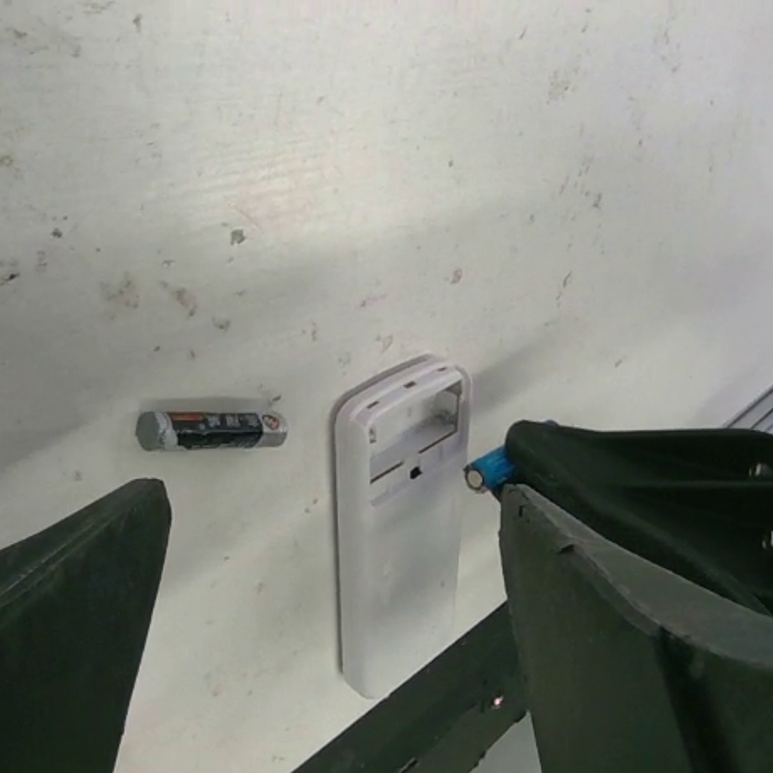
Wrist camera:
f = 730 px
Does the ray from the fingers go within 18 mm of the dark grey-black battery at pixel (214, 429)? Format: JSON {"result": false}
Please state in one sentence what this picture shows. The picture shows a white remote control lying face down on a scuffed white surface, with a dark battery to its left and a blue battery beside a dark gripper to its right.
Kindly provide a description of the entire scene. A white remote-like device rests on a worn, marked white surface with its battery compartment exposed. A black and grey battery lies to its left, while a blue battery is partly hidden by the dark gripper on the right. Dark gripper parts also extend into view from the lower edges of the image.
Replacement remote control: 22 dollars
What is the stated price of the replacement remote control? 22 dollars
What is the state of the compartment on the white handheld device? Open and empty
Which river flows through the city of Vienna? The Danube
